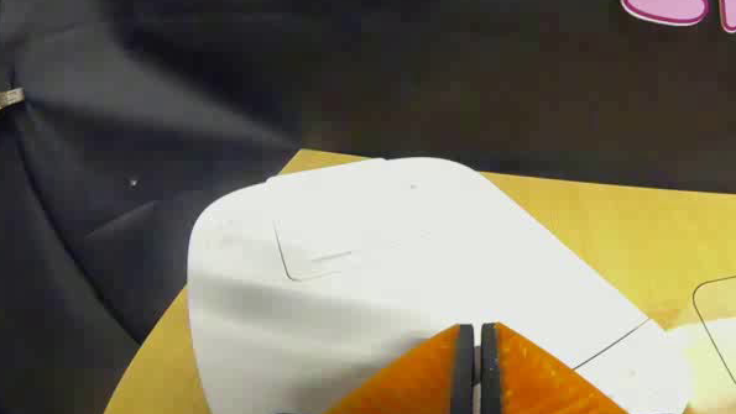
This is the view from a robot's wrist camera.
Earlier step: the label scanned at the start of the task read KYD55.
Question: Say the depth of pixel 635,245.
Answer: The z-distance from the camera to pixel 635,245 is 0.482 meters.

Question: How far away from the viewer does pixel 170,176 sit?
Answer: The distance between the lens and pixel 170,176 is 0.692 meters.

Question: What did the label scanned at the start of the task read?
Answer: The label read KYD55.

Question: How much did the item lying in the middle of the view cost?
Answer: I can't tell what it cost from a photo.

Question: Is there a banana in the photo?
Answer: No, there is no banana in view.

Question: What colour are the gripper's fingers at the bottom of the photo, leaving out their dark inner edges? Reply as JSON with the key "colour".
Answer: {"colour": "orange"}

